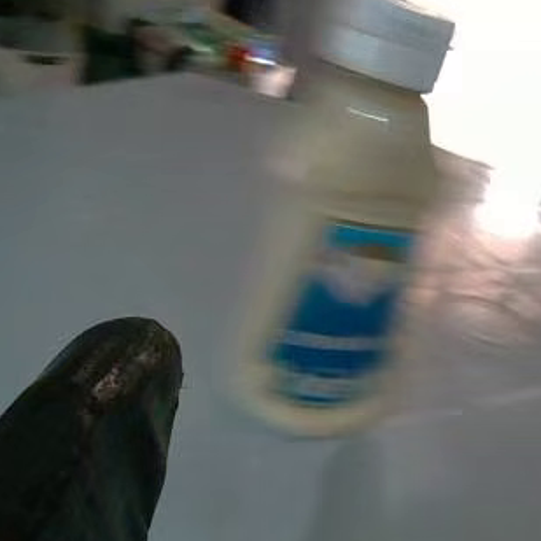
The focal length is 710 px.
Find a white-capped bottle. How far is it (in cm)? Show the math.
Position in the image: (321, 330)
Edges: (300, 435), (397, 1)
Apparent size = √((397 - 300)² + (435 - 1)²) = 445 px
Physical size ≈ 13.6 cm
Depth = focal length × physical size / apparent size = 710 × 13.6 / 445 = 21.7 cm
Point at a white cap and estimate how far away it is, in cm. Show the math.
Position in the image: (375, 34)
Edges: (326, 19), (444, 58)
Apparent size = √((444 - 326)² + (58 - 19)²) = 124 px
Physical size ≈ 3.5 cm
Depth = focal length × physical size / apparent size = 710 × 3.5 / 124 = 20.0 cm
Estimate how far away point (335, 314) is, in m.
0.221
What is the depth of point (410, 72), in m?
0.195
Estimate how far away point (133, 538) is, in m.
0.082
